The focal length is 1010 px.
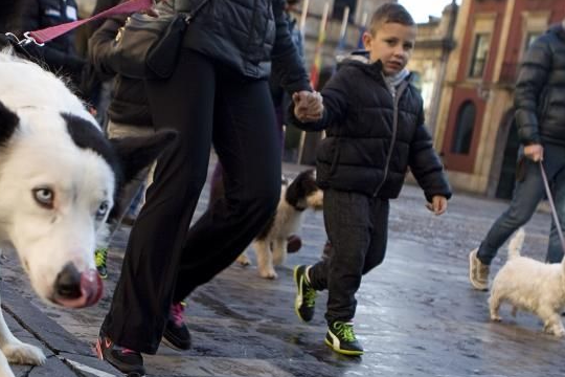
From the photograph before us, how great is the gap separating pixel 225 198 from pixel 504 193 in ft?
119

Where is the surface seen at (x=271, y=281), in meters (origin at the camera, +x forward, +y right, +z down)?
(6.89, -0.07, 0.63)

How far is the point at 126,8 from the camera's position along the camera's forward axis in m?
3.27

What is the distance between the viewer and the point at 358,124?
5.18 meters

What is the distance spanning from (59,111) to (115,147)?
0.19 metres

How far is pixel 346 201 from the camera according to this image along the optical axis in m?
5.11

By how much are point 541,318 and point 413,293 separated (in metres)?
0.98

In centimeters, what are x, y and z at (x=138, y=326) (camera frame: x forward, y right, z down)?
(363, -51, 49)

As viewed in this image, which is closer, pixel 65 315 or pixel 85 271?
pixel 85 271

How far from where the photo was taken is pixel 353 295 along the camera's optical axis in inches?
195

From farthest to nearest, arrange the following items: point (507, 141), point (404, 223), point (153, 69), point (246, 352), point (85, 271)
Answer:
point (507, 141) → point (404, 223) → point (246, 352) → point (153, 69) → point (85, 271)

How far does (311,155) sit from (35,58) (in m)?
30.7

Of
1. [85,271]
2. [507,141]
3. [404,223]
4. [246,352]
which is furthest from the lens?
[507,141]

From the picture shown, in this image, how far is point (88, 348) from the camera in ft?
11.9

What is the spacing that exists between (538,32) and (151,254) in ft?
121

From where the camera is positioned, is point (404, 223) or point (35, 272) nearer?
point (35, 272)

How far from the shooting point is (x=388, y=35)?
5253 mm

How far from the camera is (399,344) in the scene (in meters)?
5.29

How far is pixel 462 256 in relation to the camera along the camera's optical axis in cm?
1064

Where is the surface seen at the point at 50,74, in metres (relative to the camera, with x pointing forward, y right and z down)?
(2.84, -0.65, -0.32)

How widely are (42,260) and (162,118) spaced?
58.4 inches

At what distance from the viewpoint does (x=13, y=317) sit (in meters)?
3.77

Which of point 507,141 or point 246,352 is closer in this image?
point 246,352
